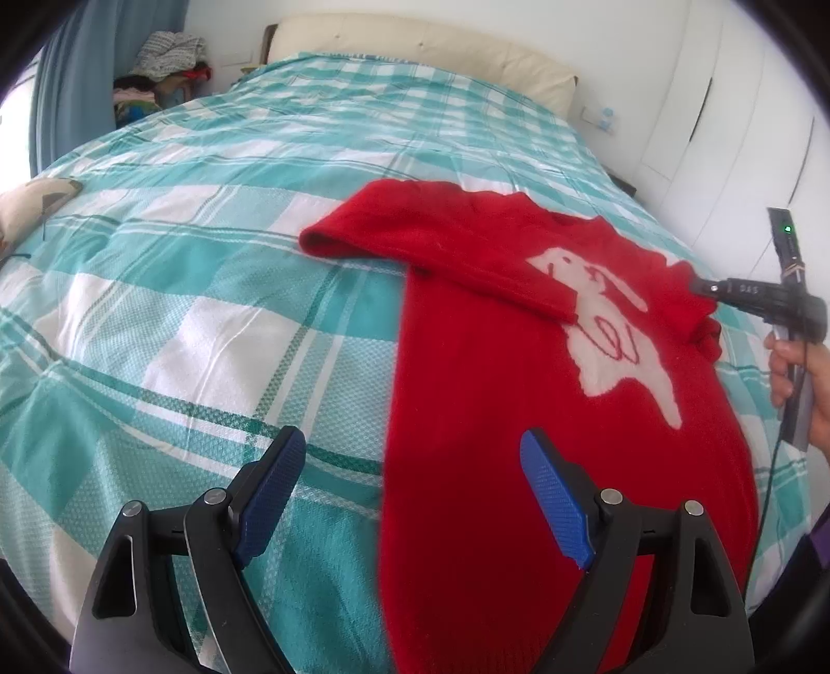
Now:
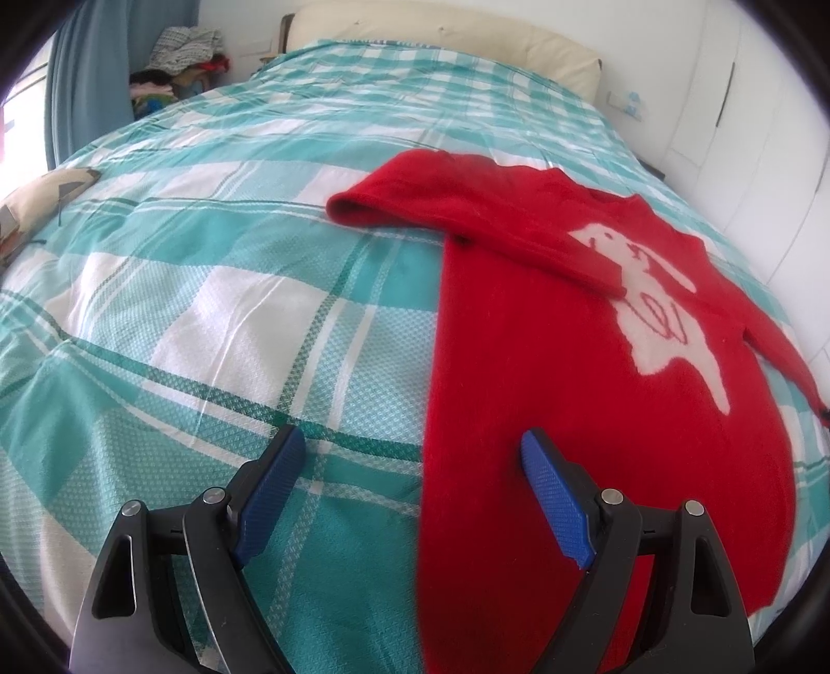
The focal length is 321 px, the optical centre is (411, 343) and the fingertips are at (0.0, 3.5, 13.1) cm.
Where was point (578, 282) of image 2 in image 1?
[532, 309]
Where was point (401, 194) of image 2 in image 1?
[368, 227]
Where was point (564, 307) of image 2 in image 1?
[515, 335]
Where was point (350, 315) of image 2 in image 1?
[320, 345]
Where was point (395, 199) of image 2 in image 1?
[361, 232]
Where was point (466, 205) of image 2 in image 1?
[427, 237]
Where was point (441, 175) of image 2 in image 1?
[406, 206]
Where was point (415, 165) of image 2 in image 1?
[382, 197]
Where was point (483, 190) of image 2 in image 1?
[446, 220]
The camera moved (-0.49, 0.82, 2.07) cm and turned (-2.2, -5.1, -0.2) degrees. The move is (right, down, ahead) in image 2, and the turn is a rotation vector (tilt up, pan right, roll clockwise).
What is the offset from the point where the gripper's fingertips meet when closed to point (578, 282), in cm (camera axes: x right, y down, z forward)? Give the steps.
Match in image 1: (532, 309)
Lens distortion: too large to triangulate
Estimated depth ≈ 19.5 cm
Right of the camera ≈ 11.4 cm
Down from the camera ≈ -4.2 cm
Offset = (right, down, depth) − fingertips = (11.4, -4.2, 19.5) − (0.0, 3.5, 13.1) = (11.4, -7.7, 6.4) cm
Between the fingers? no
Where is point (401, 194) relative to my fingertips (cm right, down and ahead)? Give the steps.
Match in image 1: (368, 227)
Lens distortion: too large to triangulate
Estimated depth ≈ 22.0 cm
Right of the camera ≈ -0.7 cm
Down from the camera ≈ -11.1 cm
Offset = (right, down, depth) − fingertips = (-0.7, -11.1, 22.0) − (0.0, 3.5, 13.1) = (-0.7, -14.6, 8.9) cm
Between the fingers? no
